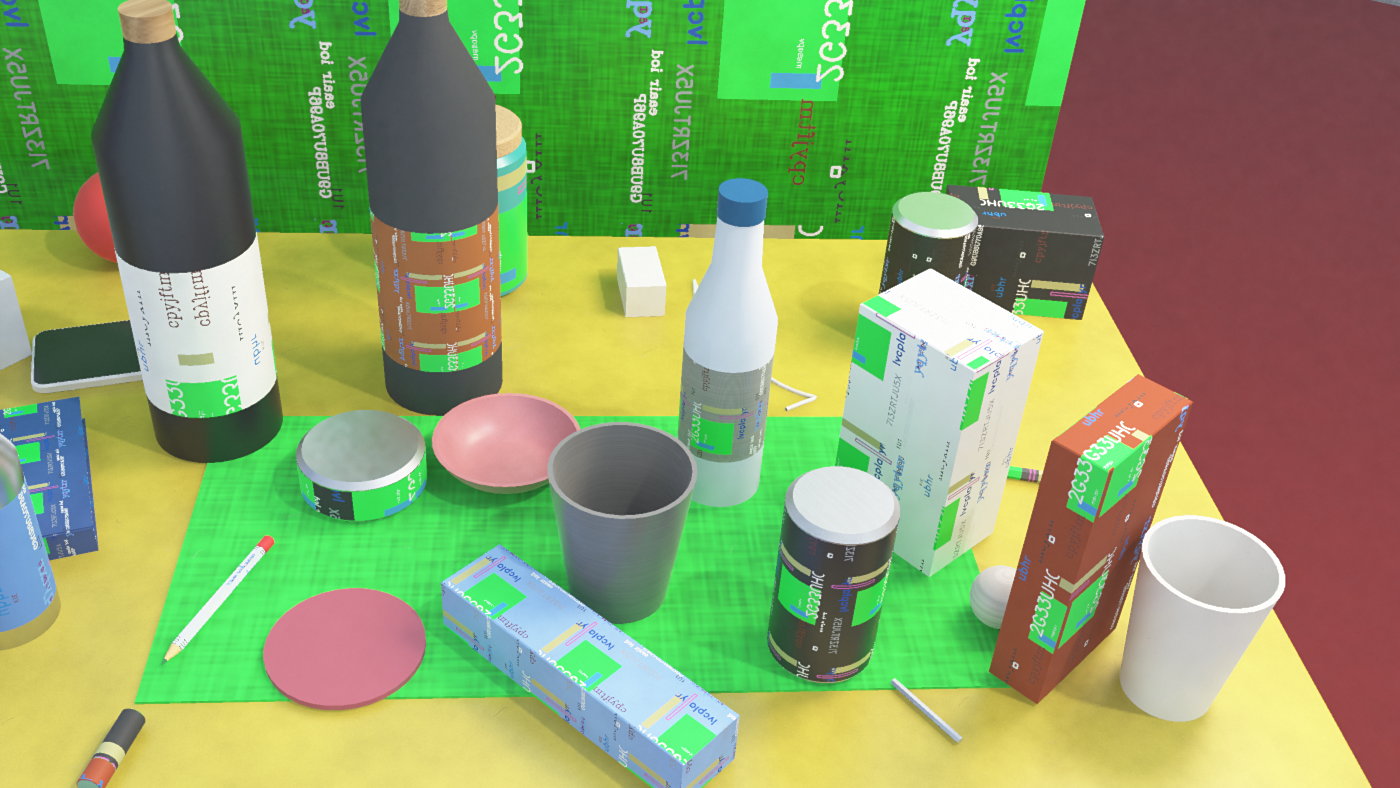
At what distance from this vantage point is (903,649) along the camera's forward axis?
88.5cm

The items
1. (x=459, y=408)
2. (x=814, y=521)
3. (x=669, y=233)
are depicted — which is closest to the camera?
(x=814, y=521)

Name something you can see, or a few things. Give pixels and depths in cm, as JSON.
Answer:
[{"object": "box", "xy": [1087, 534], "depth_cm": 77.3}]

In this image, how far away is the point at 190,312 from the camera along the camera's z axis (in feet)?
2.985

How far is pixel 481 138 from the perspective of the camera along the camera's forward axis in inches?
36.71

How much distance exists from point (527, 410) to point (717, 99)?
44.3cm

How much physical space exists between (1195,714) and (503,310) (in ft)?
2.001

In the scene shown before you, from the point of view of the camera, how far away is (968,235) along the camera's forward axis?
1.074m

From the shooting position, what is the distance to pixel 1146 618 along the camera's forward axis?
823 millimetres

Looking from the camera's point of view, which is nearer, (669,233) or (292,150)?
(292,150)

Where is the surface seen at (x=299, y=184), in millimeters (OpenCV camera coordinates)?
(-380, -199, 1348)

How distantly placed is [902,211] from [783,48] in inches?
11.56

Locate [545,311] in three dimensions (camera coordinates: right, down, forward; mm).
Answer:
(-126, -68, 1163)

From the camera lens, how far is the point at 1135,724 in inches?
33.51

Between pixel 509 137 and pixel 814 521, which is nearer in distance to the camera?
pixel 814 521

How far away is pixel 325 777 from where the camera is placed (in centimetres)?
78.4

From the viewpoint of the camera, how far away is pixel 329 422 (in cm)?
97.3

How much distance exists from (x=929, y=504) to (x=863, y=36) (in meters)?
0.560
